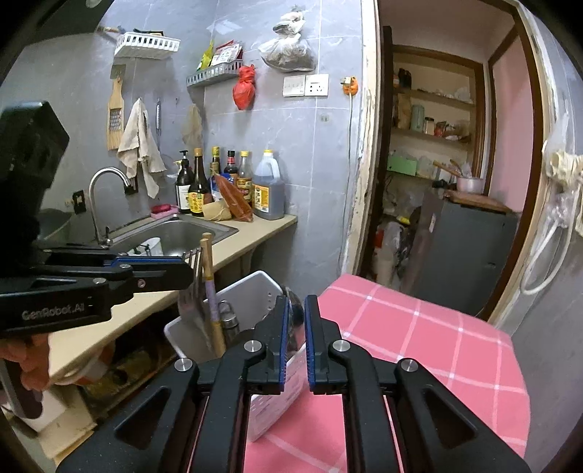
1. Identify the one closer to the camera: the pink cloth at [419, 328] or the white holder at [254, 291].
the white holder
2. How far into the scene is point [425, 322], counting from the camera?
about 35.2 centimetres
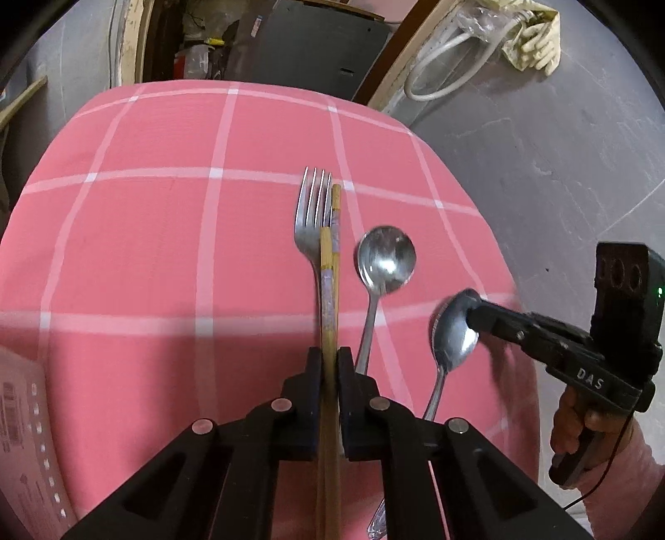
3. Identify the one closer to the camera: the steel fork at [312, 220] or the pink checked tablecloth at [166, 249].
the pink checked tablecloth
4. How far into the scene is point [427, 106], counting from the camera?
about 60.7 centimetres
